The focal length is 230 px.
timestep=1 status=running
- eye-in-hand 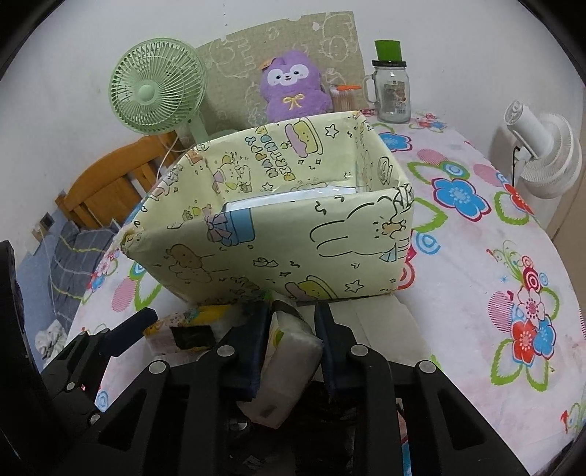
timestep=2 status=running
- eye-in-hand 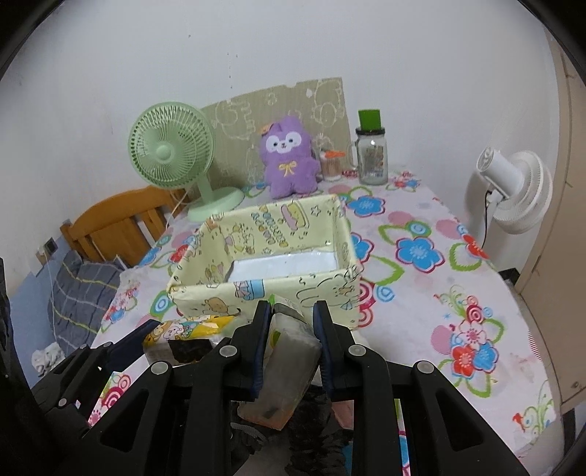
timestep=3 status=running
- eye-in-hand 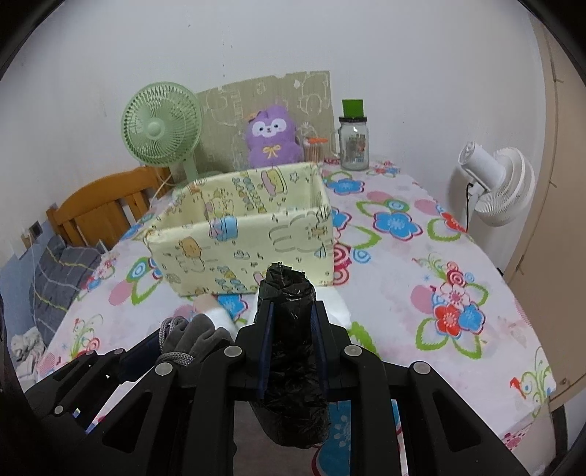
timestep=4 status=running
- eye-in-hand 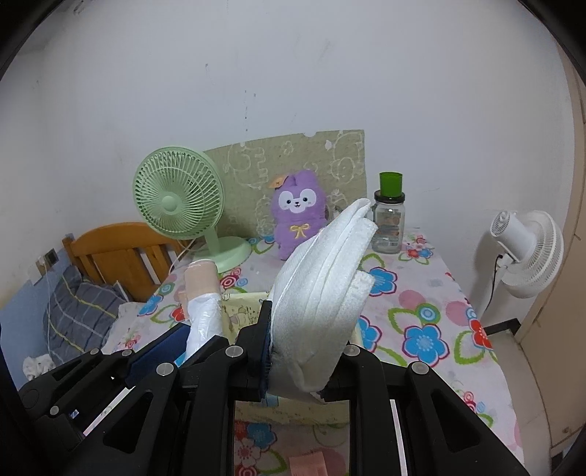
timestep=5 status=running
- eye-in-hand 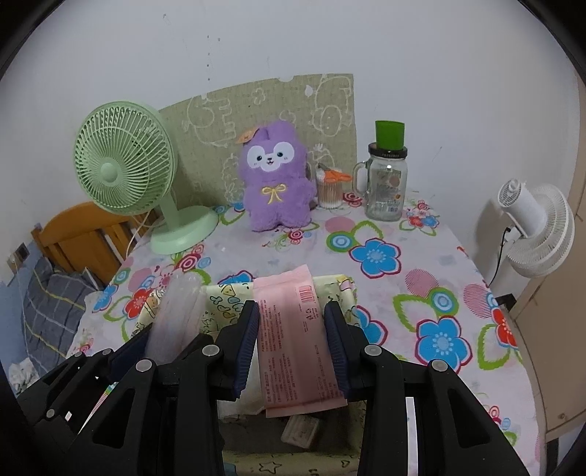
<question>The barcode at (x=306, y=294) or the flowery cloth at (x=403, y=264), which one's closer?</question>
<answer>the barcode</answer>
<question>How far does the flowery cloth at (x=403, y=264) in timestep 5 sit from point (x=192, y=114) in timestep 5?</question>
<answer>approximately 20.5 in</answer>
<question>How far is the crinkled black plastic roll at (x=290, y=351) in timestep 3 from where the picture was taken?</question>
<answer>approximately 4.5 in</answer>
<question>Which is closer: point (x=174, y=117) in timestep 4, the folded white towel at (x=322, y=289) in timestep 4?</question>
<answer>the folded white towel at (x=322, y=289) in timestep 4</answer>
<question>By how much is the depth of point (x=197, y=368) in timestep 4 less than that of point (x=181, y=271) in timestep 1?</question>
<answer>2.8 in</answer>
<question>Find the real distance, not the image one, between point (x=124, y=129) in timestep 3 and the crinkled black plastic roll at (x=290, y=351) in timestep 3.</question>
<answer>approximately 23.1 in</answer>
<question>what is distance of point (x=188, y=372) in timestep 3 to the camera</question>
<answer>approximately 2.8 in</answer>
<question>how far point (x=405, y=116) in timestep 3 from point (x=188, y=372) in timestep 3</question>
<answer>approximately 30.5 in</answer>
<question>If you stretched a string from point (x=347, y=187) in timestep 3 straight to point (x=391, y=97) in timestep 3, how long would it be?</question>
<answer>approximately 15.1 in</answer>
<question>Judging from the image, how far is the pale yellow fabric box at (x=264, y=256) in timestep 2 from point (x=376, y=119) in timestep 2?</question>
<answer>approximately 15.3 in</answer>
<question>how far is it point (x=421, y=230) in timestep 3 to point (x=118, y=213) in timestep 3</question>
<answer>approximately 40.2 in</answer>
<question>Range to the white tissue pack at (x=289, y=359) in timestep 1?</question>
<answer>approximately 3.3 in</answer>
